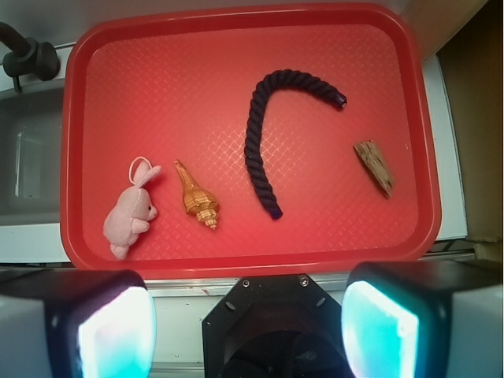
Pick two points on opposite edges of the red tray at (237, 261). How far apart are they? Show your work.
True span ~ 42.1 cm
Edge pixels: (62, 149), (430, 133)
Span in pixels = sqrt((430 - 62)**2 + (149 - 133)**2) = 368 px
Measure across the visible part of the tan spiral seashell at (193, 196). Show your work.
True span ~ 2.7 cm
Edge pixels: (184, 206), (202, 188)
Span in pixels = sqrt((202 - 184)**2 + (206 - 188)**2) = 25 px
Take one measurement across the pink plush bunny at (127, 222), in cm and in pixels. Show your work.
True span ~ 10.5 cm
Edge pixels: (113, 254), (154, 166)
Span in pixels = sqrt((154 - 113)**2 + (254 - 166)**2) = 97 px
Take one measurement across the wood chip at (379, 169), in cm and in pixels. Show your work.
True span ~ 6.1 cm
Edge pixels: (361, 142), (392, 187)
Span in pixels = sqrt((392 - 361)**2 + (187 - 142)**2) = 55 px
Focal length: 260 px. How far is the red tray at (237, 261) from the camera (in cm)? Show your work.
Depth = focal length * true span / span in pixels = 260 * 42.1 / 368 = 29.7 cm
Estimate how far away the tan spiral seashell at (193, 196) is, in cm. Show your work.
Depth = focal length * true span / span in pixels = 260 * 2.7 / 25 = 28.1 cm
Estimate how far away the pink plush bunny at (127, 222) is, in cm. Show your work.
Depth = focal length * true span / span in pixels = 260 * 10.5 / 97 = 28.1 cm
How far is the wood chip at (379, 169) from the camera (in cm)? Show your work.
Depth = focal length * true span / span in pixels = 260 * 6.1 / 55 = 28.8 cm
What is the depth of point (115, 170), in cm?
30.0
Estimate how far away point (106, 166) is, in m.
0.300
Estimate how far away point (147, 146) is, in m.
0.302
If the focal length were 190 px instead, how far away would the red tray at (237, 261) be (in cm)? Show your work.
Depth = focal length * true span / span in pixels = 190 * 42.1 / 368 = 21.7 cm
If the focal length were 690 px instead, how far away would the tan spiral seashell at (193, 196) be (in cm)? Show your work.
Depth = focal length * true span / span in pixels = 690 * 2.7 / 25 = 74.5 cm
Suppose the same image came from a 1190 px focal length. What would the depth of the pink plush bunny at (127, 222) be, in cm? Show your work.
Depth = focal length * true span / span in pixels = 1190 * 10.5 / 97 = 128.8 cm
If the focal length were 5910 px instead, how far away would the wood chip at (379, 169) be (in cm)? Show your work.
Depth = focal length * true span / span in pixels = 5910 * 6.1 / 55 = 655.5 cm
